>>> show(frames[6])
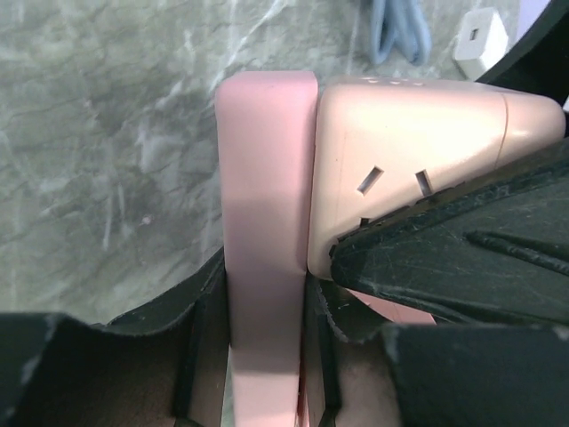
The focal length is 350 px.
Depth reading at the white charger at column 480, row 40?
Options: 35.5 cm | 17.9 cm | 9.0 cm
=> 35.5 cm
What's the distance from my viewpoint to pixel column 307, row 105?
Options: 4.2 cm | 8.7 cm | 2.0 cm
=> 8.7 cm
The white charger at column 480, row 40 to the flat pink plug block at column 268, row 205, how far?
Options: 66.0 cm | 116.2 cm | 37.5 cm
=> 37.5 cm
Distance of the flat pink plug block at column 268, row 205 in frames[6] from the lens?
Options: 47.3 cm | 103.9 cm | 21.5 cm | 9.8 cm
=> 9.8 cm
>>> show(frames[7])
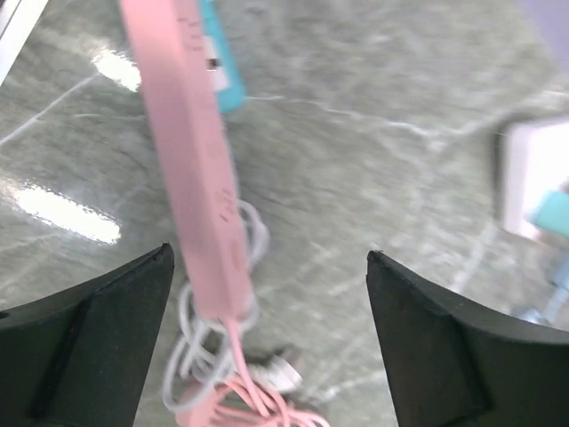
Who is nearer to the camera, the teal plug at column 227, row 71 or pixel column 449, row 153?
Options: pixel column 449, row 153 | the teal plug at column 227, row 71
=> the teal plug at column 227, row 71
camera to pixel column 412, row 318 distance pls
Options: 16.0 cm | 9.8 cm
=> 9.8 cm
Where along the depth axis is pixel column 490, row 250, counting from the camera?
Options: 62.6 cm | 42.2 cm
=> 42.2 cm
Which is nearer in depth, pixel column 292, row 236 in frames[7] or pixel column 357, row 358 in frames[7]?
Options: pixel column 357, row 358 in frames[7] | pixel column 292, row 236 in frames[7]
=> pixel column 292, row 236 in frames[7]
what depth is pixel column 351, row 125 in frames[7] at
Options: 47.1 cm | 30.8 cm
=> 30.8 cm
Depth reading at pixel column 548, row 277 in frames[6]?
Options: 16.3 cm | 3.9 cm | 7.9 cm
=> 7.9 cm
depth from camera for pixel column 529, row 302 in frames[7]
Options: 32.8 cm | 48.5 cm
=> 48.5 cm
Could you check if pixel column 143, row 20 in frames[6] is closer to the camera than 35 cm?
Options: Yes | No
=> Yes
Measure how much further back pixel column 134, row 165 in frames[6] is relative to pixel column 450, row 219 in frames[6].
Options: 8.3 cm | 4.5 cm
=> 8.3 cm
